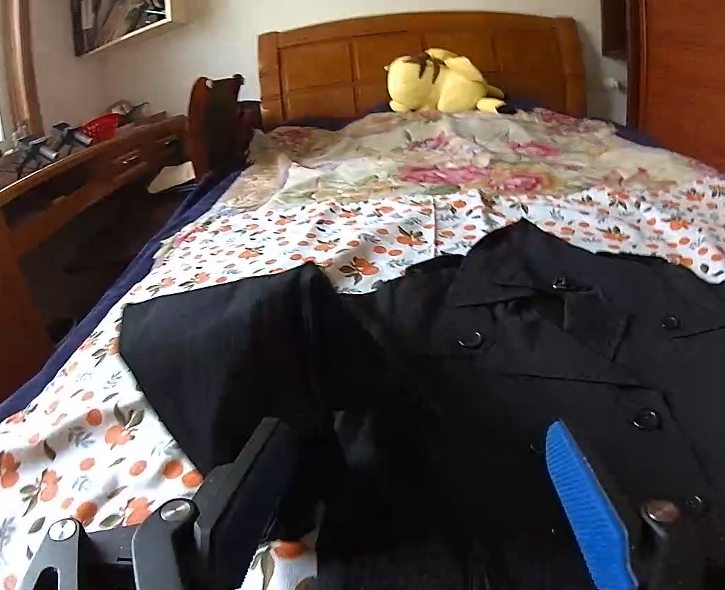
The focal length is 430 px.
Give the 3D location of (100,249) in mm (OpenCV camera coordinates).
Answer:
(-816, -152, 1143)

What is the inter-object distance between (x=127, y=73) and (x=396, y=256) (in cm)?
186.9

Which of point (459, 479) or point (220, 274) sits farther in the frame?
point (220, 274)

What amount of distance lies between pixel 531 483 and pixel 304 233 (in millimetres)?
547

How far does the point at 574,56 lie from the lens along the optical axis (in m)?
1.584

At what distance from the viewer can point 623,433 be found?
254 millimetres

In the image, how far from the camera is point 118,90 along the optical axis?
1652 mm

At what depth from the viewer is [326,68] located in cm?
159.8

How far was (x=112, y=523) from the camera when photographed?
24.9 centimetres

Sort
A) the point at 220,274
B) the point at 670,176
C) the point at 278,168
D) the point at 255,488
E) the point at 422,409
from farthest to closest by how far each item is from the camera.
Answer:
the point at 278,168, the point at 670,176, the point at 220,274, the point at 422,409, the point at 255,488

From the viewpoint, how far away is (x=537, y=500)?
0.747 ft

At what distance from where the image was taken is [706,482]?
0.194 metres

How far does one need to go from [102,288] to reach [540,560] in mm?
1289

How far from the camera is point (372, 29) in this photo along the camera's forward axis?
1546mm

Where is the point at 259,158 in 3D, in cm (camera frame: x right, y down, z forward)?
(-34.1, -44.1, 131.3)

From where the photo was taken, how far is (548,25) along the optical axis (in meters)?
1.529

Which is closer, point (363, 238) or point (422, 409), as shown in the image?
point (422, 409)

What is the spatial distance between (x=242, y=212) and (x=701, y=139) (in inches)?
53.60

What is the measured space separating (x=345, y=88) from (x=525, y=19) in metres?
0.874

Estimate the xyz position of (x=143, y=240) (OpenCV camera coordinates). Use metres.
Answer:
(-0.622, -0.160, 1.093)

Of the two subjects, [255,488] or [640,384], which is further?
[640,384]

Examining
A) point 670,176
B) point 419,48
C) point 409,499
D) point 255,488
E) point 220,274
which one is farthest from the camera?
point 419,48

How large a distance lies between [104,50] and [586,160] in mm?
2009
